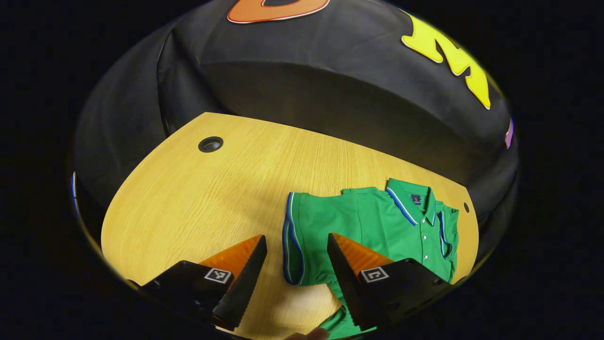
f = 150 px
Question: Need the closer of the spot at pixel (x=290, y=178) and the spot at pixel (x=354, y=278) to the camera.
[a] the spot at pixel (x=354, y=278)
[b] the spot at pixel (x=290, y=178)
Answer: [a] the spot at pixel (x=354, y=278)

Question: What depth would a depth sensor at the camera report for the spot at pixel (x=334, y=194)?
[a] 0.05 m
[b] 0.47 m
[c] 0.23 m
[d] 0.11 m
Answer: [c] 0.23 m

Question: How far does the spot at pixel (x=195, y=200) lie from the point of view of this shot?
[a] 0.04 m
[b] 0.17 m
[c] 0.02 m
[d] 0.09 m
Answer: [b] 0.17 m

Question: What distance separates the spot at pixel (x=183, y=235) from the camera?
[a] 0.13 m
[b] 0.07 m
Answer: [a] 0.13 m

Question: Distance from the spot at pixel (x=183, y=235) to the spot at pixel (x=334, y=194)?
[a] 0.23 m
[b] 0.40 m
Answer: [a] 0.23 m

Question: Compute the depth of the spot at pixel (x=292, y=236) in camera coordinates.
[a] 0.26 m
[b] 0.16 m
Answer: [b] 0.16 m

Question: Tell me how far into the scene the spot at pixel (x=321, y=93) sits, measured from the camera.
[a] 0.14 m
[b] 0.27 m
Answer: [b] 0.27 m

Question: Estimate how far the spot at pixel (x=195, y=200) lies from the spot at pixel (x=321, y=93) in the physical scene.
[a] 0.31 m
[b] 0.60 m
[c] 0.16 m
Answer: [a] 0.31 m

